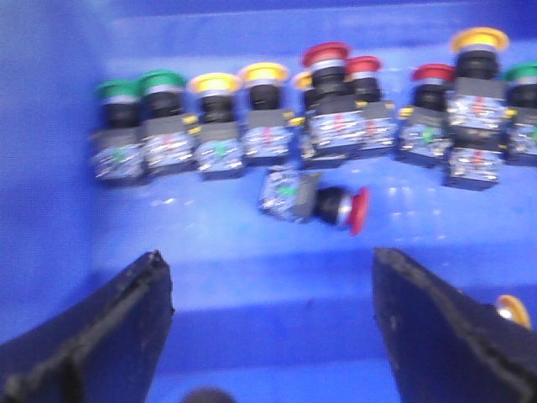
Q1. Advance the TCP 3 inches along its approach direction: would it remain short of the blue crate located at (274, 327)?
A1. yes

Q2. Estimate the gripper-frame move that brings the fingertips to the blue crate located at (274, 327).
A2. 0.3 inches right, 5.0 inches down and 5.7 inches forward

